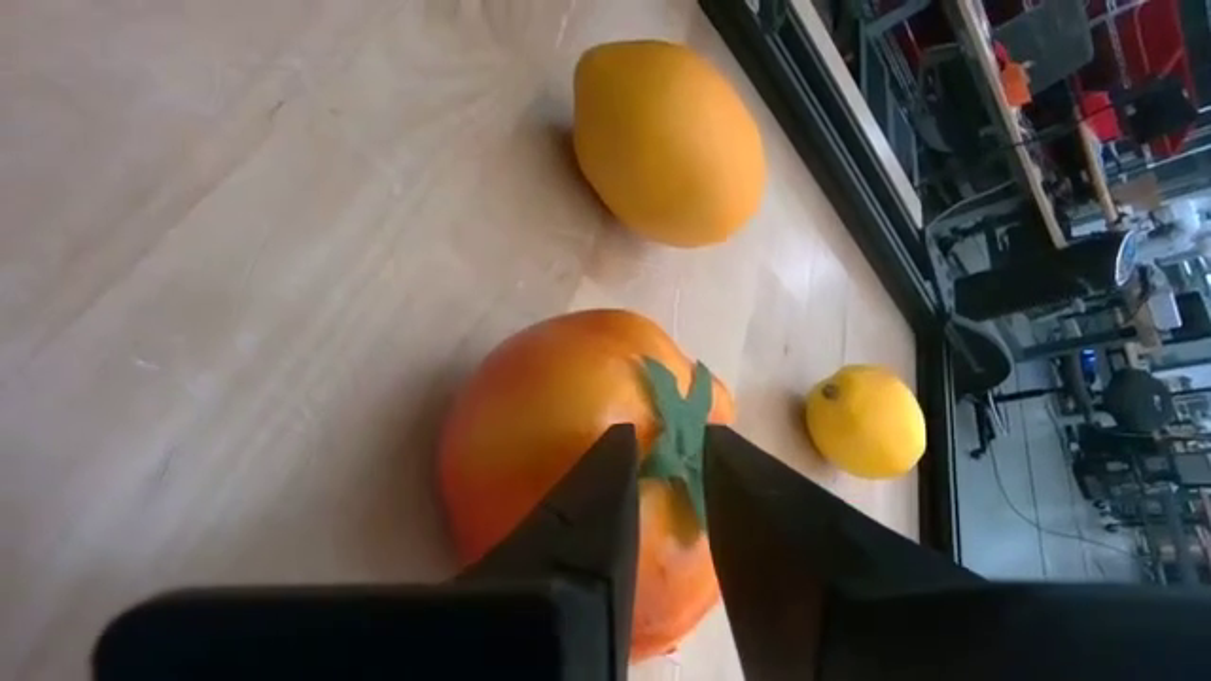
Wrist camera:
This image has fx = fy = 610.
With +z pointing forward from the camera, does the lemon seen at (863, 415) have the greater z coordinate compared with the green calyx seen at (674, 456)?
yes
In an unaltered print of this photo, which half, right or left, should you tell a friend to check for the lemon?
right
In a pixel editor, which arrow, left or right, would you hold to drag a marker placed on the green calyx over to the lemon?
right
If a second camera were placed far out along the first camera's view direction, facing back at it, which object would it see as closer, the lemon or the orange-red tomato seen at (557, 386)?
the lemon
